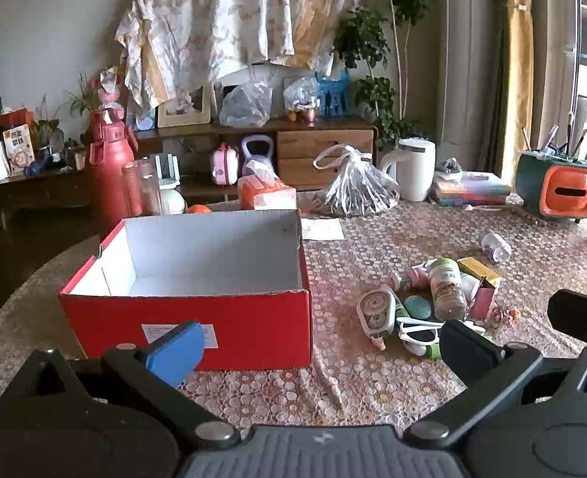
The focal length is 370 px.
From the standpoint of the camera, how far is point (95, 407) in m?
0.062

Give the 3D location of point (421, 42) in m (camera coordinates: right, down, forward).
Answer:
(0.687, -1.084, 1.729)

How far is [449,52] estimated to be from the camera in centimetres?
162.6

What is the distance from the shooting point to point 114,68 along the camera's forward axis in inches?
70.22

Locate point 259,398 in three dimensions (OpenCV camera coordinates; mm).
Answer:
(-38, 166, 356)

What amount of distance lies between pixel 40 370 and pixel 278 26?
1999mm

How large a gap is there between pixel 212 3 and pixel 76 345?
1868mm

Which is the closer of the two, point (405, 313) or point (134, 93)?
point (405, 313)

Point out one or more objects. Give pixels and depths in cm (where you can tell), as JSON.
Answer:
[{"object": "spice jar", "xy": [446, 289], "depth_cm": 43.6}, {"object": "yellow box", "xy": [478, 269]}, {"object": "correction tape dispenser", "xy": [377, 313], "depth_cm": 44.3}, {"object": "open red box", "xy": [208, 320]}]

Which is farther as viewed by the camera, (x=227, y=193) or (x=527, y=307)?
(x=227, y=193)

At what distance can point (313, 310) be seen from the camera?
0.491m

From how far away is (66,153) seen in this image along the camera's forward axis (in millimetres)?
1869

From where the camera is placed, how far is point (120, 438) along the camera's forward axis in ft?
0.178

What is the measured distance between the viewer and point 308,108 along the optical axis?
1.872 m

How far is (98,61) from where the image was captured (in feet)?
5.909

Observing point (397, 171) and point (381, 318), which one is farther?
point (397, 171)

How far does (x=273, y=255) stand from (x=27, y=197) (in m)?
2.136

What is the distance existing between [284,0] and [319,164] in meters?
0.920
